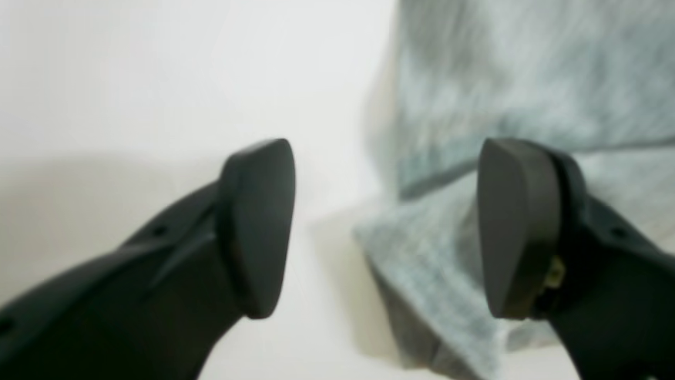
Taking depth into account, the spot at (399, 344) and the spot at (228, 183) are 12.8 cm apart.
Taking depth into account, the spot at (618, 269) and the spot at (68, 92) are 22.4 cm apart.
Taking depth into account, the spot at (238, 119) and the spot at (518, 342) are 15.4 cm apart.
